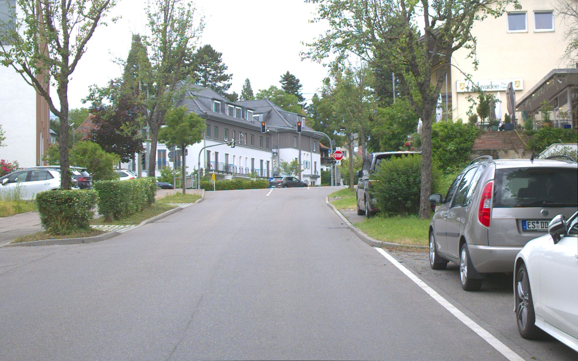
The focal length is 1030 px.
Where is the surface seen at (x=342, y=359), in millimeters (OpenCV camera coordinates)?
(446, 1464, 8297)

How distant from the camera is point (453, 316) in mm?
10694

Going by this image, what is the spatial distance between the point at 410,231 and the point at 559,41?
124 ft

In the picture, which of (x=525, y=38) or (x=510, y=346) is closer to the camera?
(x=510, y=346)

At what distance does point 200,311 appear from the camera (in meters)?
11.0

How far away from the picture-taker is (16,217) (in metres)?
33.3

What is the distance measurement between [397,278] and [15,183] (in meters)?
29.0

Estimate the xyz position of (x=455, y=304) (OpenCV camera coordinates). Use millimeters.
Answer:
(1882, 1420, 11568)

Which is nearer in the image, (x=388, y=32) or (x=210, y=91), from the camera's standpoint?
(x=388, y=32)

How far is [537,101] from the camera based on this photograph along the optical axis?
162 ft

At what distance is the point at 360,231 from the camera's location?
2469 cm

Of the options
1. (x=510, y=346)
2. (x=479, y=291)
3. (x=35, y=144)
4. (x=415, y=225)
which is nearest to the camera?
(x=510, y=346)

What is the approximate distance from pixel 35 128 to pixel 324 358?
1869 inches

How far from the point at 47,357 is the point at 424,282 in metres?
6.50

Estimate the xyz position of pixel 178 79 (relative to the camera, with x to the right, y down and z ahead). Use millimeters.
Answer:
(-4203, -3736, 39745)

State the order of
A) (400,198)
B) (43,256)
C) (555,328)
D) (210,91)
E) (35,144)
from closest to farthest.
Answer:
(555,328) < (43,256) < (400,198) < (210,91) < (35,144)

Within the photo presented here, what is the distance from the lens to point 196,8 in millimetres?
37673

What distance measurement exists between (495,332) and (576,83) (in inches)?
1425

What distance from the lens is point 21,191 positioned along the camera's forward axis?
4067 cm

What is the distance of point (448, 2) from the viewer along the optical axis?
70.3 feet

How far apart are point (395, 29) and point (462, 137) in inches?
661

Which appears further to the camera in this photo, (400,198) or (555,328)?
(400,198)

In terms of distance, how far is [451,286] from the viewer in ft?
43.6
